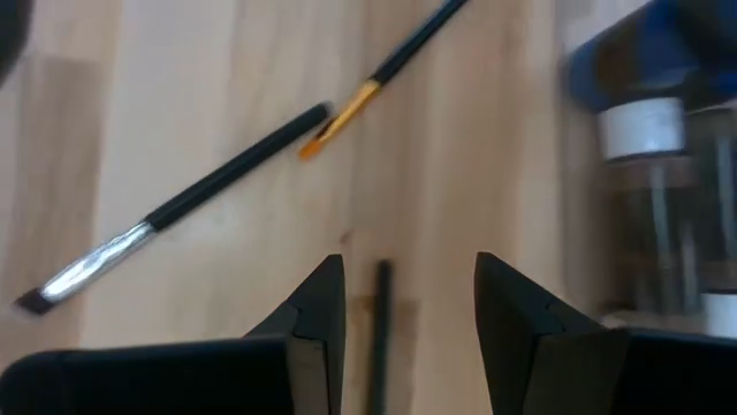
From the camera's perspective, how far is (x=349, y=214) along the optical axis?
6.24 inches

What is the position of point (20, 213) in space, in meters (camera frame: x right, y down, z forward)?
(-0.129, 0.001, 0.136)

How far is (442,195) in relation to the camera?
0.166 meters

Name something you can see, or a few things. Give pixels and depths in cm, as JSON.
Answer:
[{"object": "thin dark paint brush", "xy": [380, 311], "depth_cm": 15.8}]

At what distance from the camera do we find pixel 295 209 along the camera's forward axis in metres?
0.154

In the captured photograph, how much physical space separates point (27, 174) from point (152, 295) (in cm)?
6.3

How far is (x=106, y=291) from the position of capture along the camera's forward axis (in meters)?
0.141

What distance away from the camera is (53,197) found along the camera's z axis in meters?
0.138

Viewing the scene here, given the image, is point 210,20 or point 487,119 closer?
point 210,20

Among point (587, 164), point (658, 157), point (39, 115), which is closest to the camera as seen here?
point (39, 115)

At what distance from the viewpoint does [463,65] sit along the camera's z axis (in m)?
0.170

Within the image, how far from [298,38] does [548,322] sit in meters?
0.144

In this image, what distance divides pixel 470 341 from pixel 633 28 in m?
0.153

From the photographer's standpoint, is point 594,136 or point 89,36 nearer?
point 89,36

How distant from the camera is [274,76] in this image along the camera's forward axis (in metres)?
0.154

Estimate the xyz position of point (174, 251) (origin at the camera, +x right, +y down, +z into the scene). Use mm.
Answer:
(-77, 16, 146)

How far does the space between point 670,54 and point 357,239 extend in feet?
0.493

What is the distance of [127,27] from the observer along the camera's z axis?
0.144 metres
